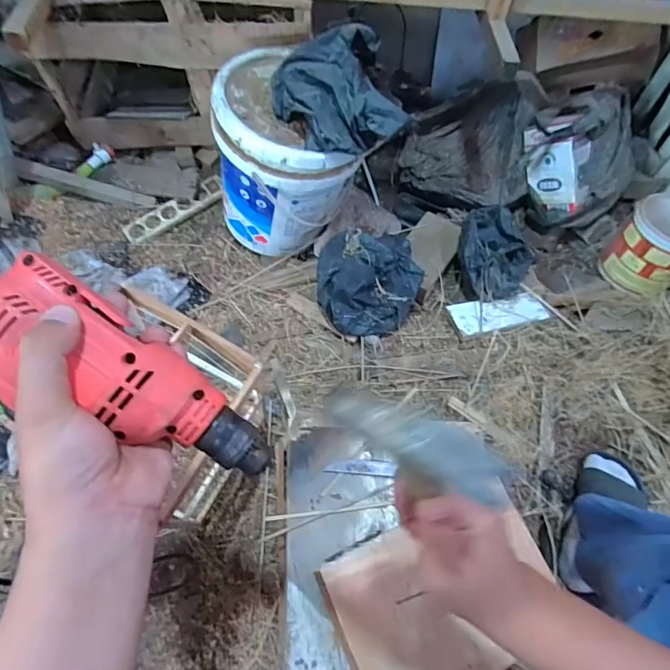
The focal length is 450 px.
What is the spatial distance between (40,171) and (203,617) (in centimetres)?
103.0

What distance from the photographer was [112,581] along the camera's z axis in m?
0.23

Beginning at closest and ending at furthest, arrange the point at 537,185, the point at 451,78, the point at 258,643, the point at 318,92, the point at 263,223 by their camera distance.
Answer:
the point at 258,643 → the point at 318,92 → the point at 263,223 → the point at 537,185 → the point at 451,78

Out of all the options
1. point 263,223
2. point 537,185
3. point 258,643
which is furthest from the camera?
point 537,185

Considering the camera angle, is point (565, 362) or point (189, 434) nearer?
point (189, 434)

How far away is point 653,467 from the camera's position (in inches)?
34.39

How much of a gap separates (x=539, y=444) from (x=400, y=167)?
2.527 ft

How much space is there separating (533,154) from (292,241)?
0.64m

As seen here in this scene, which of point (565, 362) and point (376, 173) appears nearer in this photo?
point (565, 362)

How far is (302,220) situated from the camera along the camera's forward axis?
968mm

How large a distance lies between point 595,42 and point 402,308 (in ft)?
3.05

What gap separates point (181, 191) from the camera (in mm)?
1121

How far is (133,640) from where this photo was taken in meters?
0.24

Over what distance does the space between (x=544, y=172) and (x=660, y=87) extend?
1.497ft

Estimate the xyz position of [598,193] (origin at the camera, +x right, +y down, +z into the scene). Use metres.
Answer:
(0.659, -0.354, 1.123)

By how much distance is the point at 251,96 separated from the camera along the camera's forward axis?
841mm

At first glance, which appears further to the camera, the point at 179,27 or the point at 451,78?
the point at 451,78

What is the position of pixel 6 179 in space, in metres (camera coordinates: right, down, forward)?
(-0.679, -0.321, 0.929)

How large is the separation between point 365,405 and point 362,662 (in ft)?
1.45

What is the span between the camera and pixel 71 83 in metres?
1.08

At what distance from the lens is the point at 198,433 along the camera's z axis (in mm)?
276

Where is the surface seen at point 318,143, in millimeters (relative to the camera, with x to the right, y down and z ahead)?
(-30, -336, 787)

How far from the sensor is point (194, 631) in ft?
2.28
